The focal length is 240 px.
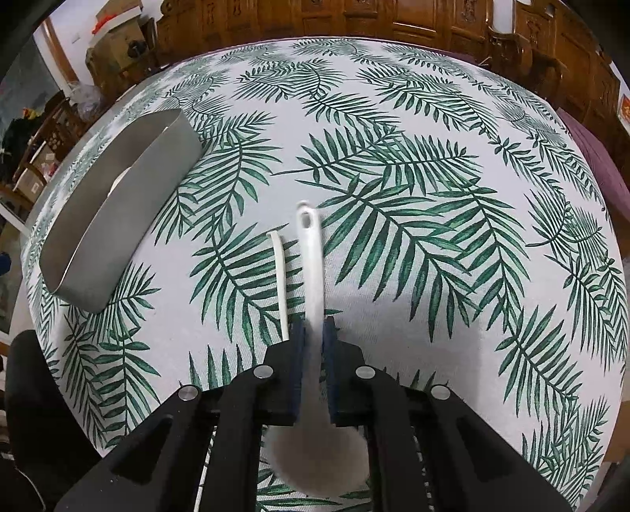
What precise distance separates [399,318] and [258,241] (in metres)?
0.101

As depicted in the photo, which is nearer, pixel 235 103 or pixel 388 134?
pixel 388 134

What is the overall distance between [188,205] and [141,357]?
0.130 meters

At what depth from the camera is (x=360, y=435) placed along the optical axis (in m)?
0.103

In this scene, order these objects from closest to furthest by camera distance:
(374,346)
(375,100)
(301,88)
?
(374,346) < (375,100) < (301,88)

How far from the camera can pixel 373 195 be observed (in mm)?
165

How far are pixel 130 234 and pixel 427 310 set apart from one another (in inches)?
9.10

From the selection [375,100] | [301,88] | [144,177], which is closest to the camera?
[144,177]

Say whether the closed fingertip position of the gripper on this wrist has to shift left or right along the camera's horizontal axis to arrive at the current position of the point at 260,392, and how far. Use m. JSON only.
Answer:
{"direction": "left", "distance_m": 0.019}

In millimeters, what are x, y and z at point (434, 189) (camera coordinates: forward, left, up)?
(162, -92, 58)

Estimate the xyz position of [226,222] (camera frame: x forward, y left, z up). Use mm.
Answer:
(170, 64, 32)

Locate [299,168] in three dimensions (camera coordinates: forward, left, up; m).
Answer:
(0.184, 0.011, 0.078)

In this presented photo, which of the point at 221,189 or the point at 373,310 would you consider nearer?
the point at 373,310

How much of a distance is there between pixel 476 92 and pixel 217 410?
0.457m

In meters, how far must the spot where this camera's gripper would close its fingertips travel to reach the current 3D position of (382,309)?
0.040

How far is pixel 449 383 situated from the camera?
10.8 cm

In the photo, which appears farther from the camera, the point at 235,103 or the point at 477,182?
the point at 235,103

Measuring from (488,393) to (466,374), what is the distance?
0.022 meters

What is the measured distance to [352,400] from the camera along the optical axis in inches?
2.80

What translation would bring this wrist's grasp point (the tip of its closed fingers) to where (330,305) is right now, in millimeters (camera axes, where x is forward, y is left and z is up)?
(7, -9, 14)

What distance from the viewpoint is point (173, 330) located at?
14.0 centimetres

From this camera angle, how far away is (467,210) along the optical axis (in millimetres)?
152

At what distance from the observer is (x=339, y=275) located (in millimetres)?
143

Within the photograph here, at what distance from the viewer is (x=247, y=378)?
75mm

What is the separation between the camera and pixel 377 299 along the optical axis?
0.439 ft

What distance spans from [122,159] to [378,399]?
0.344m

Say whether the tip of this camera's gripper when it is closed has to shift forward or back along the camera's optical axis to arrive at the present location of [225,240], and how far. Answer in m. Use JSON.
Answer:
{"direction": "forward", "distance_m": 0.034}
